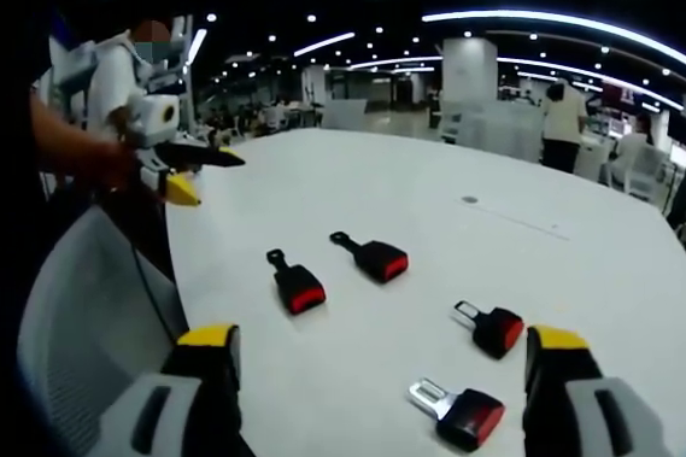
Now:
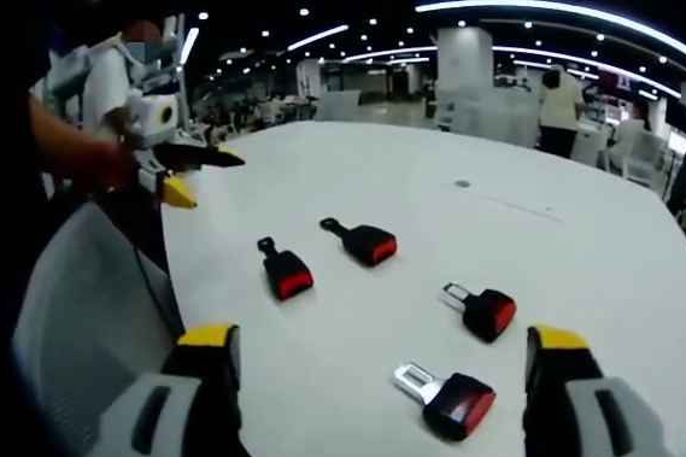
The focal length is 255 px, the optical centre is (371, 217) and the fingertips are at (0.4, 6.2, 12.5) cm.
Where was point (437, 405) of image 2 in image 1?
[451, 420]
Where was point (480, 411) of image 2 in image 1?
[491, 424]
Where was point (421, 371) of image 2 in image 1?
[434, 387]
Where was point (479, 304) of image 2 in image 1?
[488, 322]
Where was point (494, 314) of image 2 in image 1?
[504, 332]
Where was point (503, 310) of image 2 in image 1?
[511, 328]
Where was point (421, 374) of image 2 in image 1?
[434, 390]
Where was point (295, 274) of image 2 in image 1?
[308, 289]
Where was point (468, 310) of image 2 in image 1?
[478, 328]
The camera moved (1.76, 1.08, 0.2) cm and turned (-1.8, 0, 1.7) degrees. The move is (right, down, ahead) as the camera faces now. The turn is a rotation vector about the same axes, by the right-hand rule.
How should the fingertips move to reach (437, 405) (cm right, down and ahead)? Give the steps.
Match in image 1: (451, 420)
Lens distortion: too large to triangulate
Depth by eye ~ 14.9 cm
Right of the camera ~ 5.0 cm
Down from the camera ~ 14.3 cm
Offset = (right, down, depth) - fingertips = (5.0, 14.3, 14.9) - (0.4, 6.2, 12.5) = (4.6, 8.1, 2.4) cm
Between the fingers? no
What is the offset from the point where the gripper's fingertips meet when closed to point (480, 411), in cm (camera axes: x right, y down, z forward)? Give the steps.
Match in image 1: (491, 424)
Lens distortion: too large to triangulate
Depth by eye ~ 13.9 cm
Right of the camera ~ 8.3 cm
Down from the camera ~ 15.0 cm
Offset = (right, down, depth) - fingertips = (8.3, 15.0, 13.9) - (0.4, 6.2, 12.5) = (7.9, 8.8, 1.4) cm
Between the fingers? no
